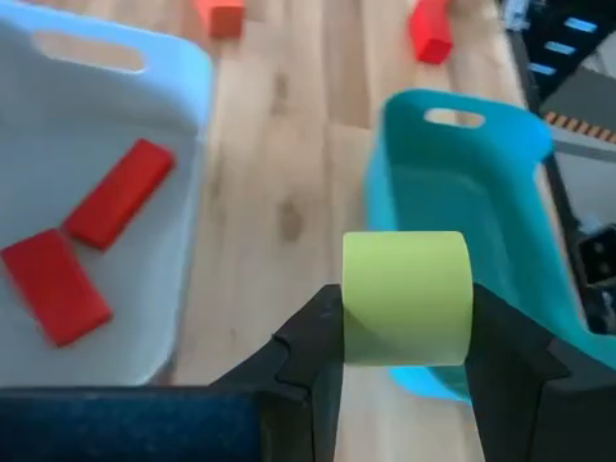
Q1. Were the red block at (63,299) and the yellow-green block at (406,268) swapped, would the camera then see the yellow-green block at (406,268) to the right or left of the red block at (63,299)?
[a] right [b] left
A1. b

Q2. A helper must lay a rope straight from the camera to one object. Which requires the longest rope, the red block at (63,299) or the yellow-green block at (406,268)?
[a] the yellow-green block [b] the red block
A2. b

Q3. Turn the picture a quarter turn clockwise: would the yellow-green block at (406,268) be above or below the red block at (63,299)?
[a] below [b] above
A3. a

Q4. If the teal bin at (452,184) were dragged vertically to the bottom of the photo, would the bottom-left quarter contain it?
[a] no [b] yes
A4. a

